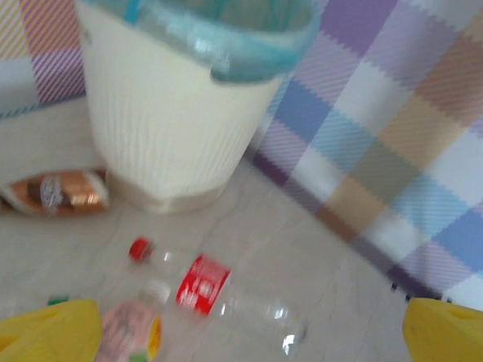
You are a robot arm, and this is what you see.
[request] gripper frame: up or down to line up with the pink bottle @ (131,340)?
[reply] down
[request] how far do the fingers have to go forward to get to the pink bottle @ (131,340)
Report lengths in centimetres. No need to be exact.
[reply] 15 cm
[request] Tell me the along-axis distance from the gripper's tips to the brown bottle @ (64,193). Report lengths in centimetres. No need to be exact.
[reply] 29 cm
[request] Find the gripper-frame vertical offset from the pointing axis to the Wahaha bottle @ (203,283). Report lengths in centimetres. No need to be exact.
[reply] 19 cm down
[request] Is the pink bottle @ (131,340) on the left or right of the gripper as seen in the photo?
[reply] left
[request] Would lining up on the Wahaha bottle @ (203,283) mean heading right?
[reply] no
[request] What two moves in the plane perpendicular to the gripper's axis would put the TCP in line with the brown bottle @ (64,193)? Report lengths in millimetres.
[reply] 230 mm to the left; 99 mm down
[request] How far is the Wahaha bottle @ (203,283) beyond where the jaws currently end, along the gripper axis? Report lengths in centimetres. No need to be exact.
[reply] 23 cm
